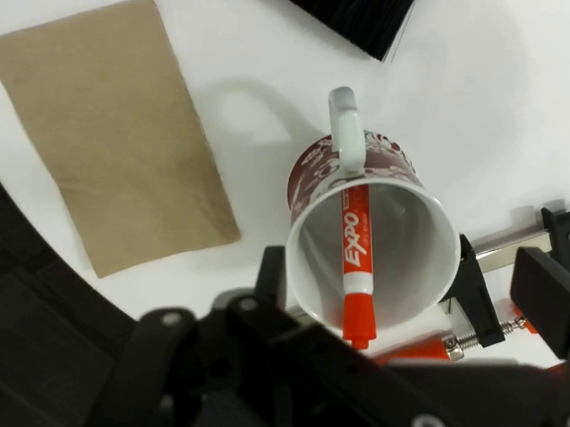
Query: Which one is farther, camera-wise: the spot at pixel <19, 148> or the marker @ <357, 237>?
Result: the spot at pixel <19, 148>
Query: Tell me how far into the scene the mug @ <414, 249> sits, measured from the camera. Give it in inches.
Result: 10.5 in
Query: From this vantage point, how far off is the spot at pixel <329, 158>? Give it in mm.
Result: 253 mm
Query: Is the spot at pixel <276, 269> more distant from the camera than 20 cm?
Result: no
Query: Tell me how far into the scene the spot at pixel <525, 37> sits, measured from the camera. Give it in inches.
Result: 10.1 in
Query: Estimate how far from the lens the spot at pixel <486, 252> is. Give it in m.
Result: 0.312 m
